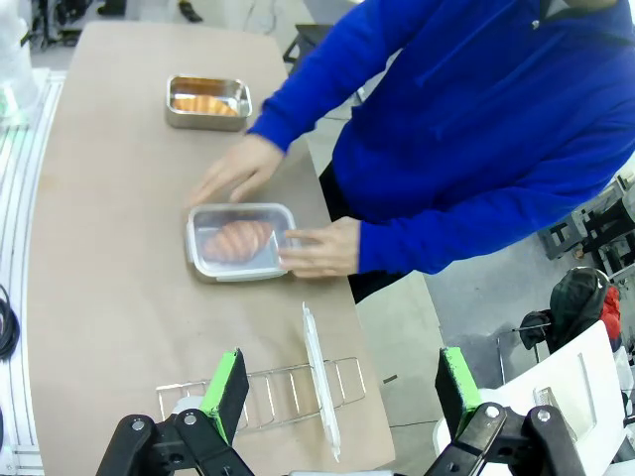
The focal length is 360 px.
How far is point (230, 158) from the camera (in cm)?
56.1
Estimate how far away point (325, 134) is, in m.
2.325
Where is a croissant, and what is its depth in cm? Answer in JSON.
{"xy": [239, 240], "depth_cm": 61.2}
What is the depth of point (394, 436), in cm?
151.0
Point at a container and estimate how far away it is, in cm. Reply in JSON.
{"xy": [192, 94], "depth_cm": 76.4}
